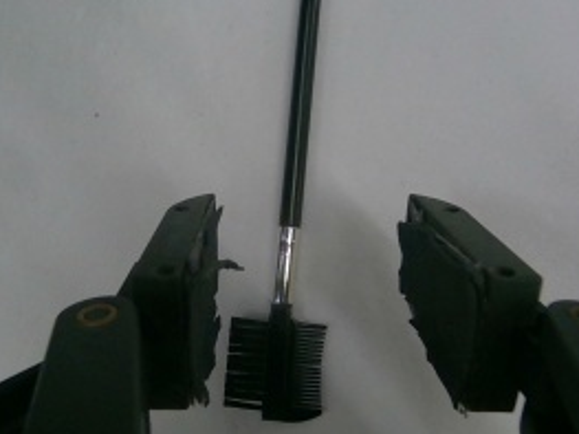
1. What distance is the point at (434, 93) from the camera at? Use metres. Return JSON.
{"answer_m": 0.131}
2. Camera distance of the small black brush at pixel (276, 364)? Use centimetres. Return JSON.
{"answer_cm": 12.2}
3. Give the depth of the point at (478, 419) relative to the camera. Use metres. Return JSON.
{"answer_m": 0.121}
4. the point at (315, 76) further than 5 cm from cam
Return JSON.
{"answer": true}
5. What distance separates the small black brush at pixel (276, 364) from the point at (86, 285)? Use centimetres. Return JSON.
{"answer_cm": 5.8}
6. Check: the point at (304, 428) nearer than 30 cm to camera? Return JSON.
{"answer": true}
